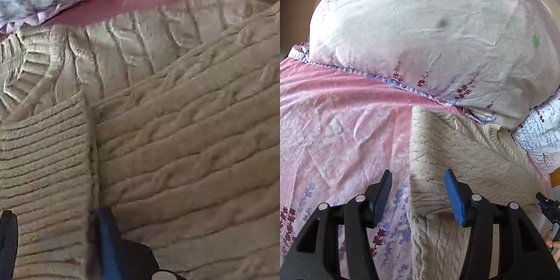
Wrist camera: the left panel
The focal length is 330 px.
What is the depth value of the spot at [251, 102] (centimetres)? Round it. 13 centimetres
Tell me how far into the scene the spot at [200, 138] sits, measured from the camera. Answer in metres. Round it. 0.13 metres
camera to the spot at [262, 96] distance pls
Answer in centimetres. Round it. 12 centimetres
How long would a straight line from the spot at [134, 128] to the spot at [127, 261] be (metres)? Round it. 0.07 metres
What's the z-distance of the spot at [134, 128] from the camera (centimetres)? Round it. 14 centimetres
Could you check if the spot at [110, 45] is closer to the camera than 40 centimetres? yes
